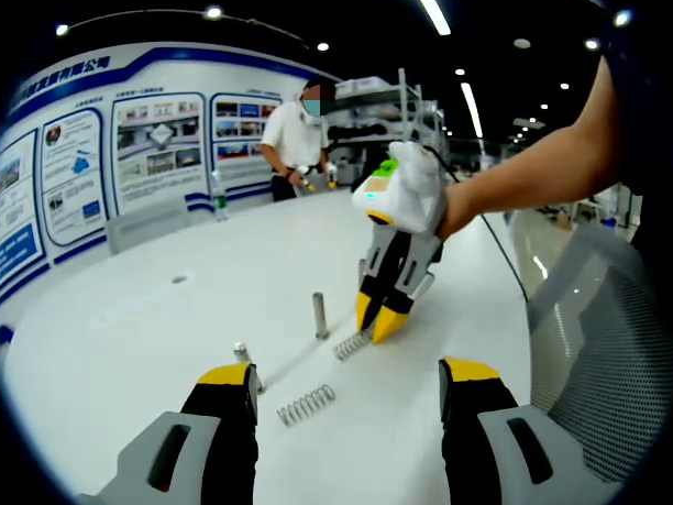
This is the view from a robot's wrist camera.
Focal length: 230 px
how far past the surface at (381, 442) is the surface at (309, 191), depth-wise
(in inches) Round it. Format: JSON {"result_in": 54}
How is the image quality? Slightly blurry, with fisheye distortion
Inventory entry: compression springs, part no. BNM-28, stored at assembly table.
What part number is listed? BNM-28
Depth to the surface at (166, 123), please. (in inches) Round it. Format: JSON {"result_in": 56}
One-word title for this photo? Workbench
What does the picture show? A wide-angle view of a white table with metal springs and small metal pins, where a hand-held gripper with yellow tips is touching a spring while a person stands in the background.
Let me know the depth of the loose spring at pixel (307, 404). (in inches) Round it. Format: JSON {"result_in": 7}
